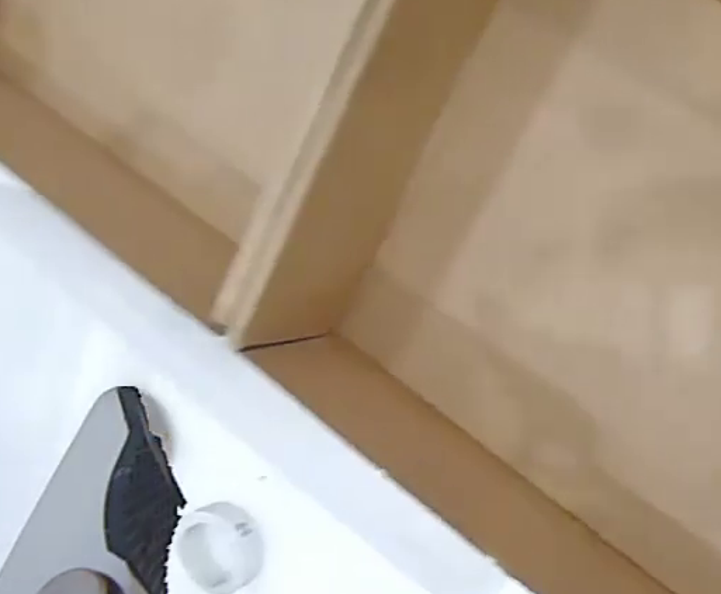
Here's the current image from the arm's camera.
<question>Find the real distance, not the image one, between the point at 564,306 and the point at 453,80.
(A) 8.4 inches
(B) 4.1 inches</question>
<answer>B</answer>
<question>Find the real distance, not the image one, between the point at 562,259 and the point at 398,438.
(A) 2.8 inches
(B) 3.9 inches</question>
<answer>B</answer>
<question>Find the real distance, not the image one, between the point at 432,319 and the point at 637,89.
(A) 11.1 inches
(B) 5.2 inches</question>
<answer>B</answer>
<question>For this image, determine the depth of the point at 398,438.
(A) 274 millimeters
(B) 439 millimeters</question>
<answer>A</answer>
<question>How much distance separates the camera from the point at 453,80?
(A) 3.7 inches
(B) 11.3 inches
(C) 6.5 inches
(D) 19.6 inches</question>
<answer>B</answer>
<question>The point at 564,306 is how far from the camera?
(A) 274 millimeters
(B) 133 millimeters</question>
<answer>A</answer>
